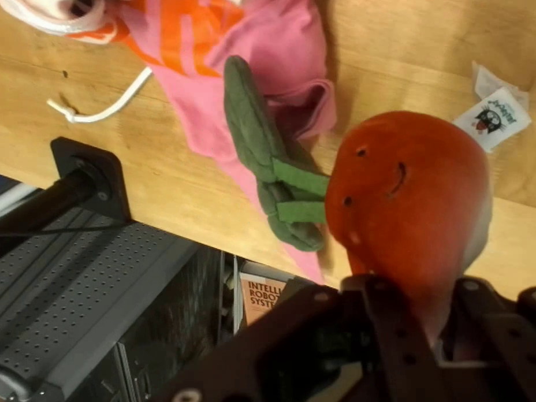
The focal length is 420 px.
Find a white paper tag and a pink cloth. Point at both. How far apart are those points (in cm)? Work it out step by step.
White paper tag: pixel (497, 119), depth ~ 27.3 cm
Pink cloth: pixel (275, 38), depth ~ 25.0 cm
Difference across the image ~ 14.6 cm
Depth difference = 27.3 - 25.0 = 2.3 cm
Distance = sqrt(difference across the image**2 + depth difference**2) = sqrt(14.6**2 + 2.3**2) = 14.8 cm
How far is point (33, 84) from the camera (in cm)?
39.1
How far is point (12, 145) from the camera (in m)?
0.450
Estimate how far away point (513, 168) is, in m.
0.291
